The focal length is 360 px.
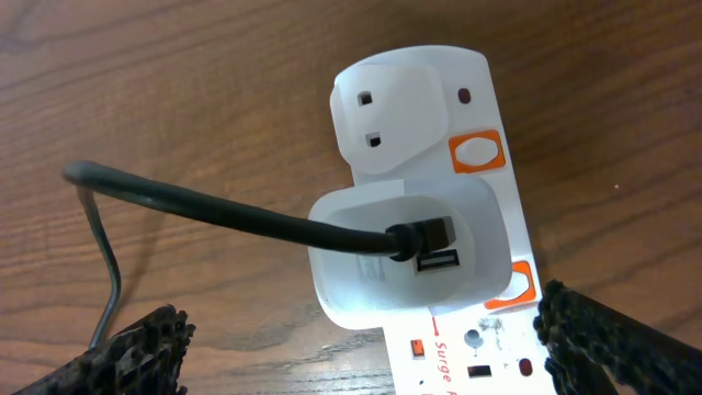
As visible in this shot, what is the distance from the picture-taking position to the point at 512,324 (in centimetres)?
13.8

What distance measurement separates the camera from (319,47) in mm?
189

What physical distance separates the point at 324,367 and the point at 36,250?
21.5 centimetres

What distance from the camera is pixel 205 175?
20.6 centimetres

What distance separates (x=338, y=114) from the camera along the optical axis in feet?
0.50

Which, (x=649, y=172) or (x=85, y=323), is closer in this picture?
(x=649, y=172)

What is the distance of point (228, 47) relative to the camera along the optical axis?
0.20m

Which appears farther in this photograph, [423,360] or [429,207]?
[423,360]

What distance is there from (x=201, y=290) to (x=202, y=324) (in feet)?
0.06

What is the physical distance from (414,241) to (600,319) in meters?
0.04

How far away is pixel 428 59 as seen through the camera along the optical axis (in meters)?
0.15

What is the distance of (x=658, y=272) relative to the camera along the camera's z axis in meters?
0.15

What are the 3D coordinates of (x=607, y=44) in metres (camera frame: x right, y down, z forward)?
(0.113, -0.066, 0.153)

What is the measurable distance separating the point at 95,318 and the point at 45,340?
47 millimetres

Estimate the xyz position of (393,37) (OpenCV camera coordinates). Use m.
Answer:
(0.023, -0.080, 0.179)

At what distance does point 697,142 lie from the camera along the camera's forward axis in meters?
0.14

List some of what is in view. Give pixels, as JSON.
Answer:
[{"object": "white adapter", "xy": [373, 263]}]

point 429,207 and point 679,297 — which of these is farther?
point 679,297
